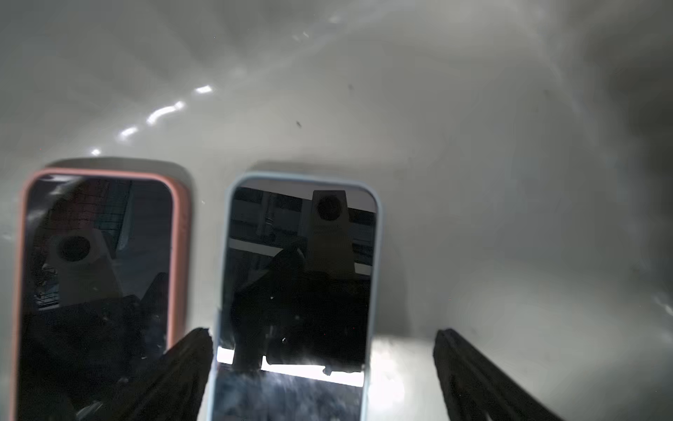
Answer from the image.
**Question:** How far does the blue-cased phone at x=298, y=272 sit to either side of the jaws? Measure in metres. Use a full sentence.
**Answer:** For the fingers to line up with the blue-cased phone at x=298, y=272, the hand should shift 0.016m to the left.

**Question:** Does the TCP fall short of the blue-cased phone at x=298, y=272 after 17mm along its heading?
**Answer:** yes

